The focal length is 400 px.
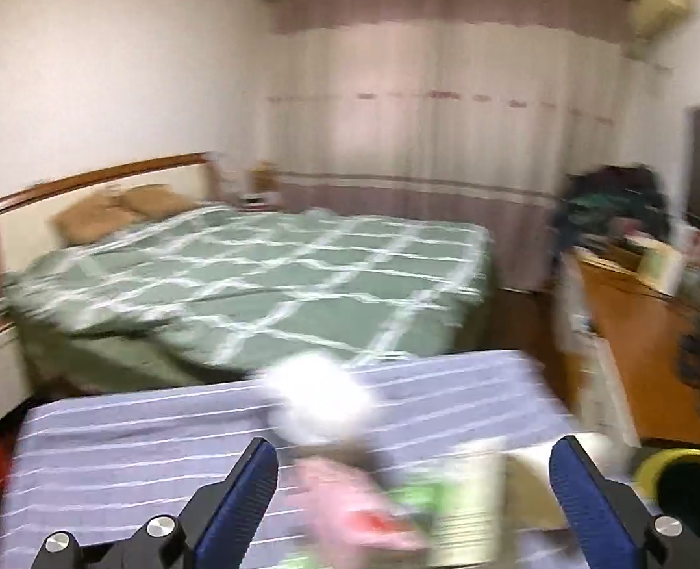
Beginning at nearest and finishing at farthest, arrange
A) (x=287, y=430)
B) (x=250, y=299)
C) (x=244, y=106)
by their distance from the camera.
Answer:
(x=287, y=430) → (x=250, y=299) → (x=244, y=106)

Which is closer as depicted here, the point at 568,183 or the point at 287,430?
the point at 287,430

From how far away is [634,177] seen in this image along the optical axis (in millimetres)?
2032

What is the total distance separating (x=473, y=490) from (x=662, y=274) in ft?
5.542

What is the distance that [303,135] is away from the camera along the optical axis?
3.297 meters

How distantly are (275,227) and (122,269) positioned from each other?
0.868m

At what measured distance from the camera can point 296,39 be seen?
10.118ft

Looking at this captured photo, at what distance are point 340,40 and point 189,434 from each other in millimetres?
3401

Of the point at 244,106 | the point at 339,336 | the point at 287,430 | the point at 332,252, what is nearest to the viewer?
the point at 287,430

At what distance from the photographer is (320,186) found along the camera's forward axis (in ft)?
10.991

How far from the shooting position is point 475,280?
1441 mm

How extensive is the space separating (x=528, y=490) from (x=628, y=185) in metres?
2.504

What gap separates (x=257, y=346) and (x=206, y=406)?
1.695 feet

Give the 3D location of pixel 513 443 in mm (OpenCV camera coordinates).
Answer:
(167, 162, 362)

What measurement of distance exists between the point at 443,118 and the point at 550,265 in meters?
1.375

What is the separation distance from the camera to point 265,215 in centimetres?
249.5

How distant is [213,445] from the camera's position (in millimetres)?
376

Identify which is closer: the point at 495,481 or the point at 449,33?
the point at 495,481

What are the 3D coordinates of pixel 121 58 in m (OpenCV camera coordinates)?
(-1.550, -1.527, 2.008)

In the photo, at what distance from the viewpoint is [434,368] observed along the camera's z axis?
18.63 inches

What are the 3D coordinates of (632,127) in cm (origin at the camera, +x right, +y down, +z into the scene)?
(202.8, -128.0, 228.2)

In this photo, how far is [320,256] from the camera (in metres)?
1.639

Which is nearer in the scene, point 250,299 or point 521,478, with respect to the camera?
point 521,478
